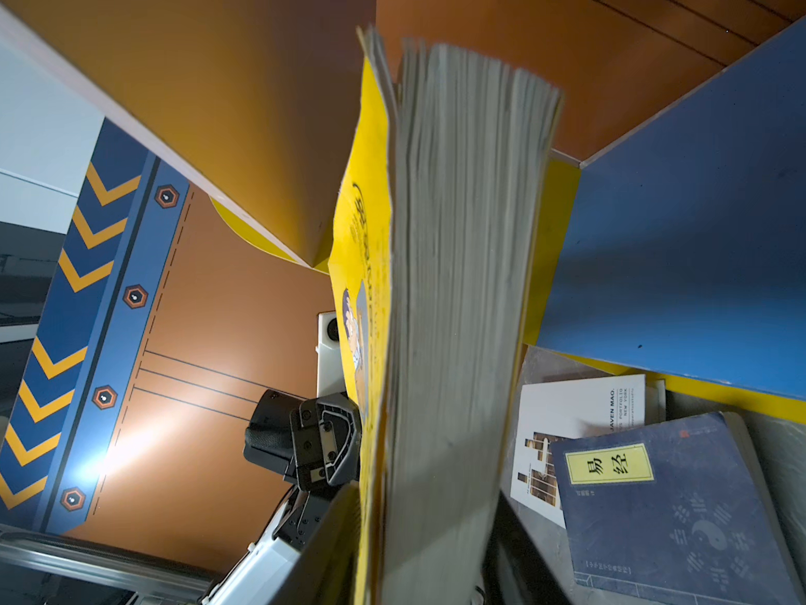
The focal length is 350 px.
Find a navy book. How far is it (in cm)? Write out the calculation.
Pixel: (666, 505)
Edge pixels: (571, 553), (775, 514)
Size in pixels = sqrt((775 - 571)^2 + (553 - 514)^2) = 208 px
Real size ≈ 18.5 cm
Distance from the camera = focal length * real size / size in pixels = 350 * 18.5 / 208 = 31.1 cm
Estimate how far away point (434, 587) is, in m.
0.07
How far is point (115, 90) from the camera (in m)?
0.08
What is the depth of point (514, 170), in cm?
6.3
